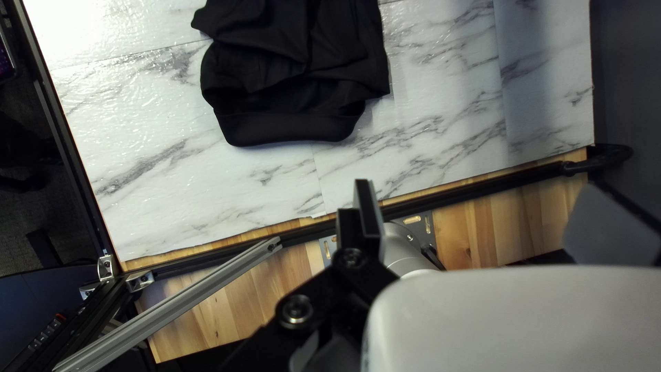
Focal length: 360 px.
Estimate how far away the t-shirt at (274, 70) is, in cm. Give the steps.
True size: about 25.2 cm
Edges: (201, 74), (387, 64)
Size in the image = sqrt((387 - 201)^2 + (74 - 64)^2) = 186 px
Depth = focal length * true size / size in the image = 360 * 25.2 / 186 = 48.8 cm
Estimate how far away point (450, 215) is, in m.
0.59
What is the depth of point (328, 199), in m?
0.55
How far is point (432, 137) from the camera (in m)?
0.56
